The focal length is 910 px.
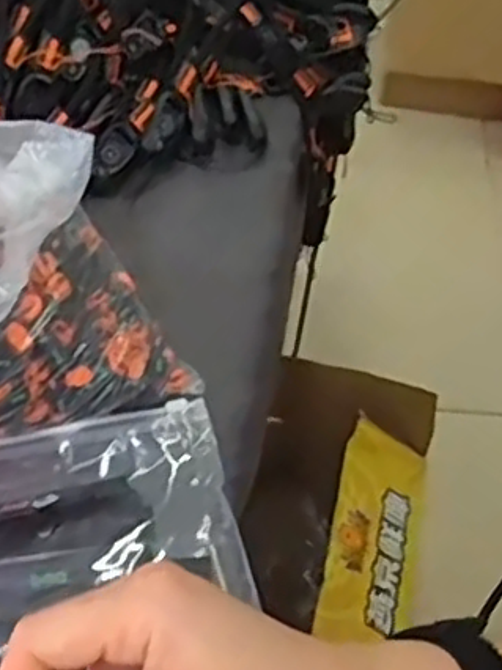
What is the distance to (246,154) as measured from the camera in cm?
64.6

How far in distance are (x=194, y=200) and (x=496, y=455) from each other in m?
0.891

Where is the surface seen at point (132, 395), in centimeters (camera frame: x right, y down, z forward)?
(-6.2, 3.2, 47.4)

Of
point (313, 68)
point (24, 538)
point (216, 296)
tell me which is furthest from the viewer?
point (313, 68)

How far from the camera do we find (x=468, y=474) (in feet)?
4.488

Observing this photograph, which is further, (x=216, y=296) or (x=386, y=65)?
(x=386, y=65)

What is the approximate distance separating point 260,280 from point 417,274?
1647 mm

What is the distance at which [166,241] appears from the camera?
0.593m

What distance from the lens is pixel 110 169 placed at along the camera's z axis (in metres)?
0.612

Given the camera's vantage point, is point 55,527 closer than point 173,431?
Yes

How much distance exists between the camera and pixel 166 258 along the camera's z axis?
578 millimetres

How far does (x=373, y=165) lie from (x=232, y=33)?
4.740 ft

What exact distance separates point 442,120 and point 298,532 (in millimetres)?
1143

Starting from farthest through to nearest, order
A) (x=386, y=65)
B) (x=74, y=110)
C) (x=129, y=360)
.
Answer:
(x=386, y=65) > (x=74, y=110) > (x=129, y=360)

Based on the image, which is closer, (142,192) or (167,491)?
(167,491)

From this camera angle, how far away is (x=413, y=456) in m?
1.125

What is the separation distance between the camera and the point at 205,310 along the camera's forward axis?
0.551 m

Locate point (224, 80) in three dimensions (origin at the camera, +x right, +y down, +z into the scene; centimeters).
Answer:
(-2.1, -18.0, 68.0)

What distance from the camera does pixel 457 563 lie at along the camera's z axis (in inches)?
52.38

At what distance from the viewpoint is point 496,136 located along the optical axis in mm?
1991

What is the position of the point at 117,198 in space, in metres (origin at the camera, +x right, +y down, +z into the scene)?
(-0.088, -0.088, 0.605)

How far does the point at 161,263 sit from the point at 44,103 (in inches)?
5.46
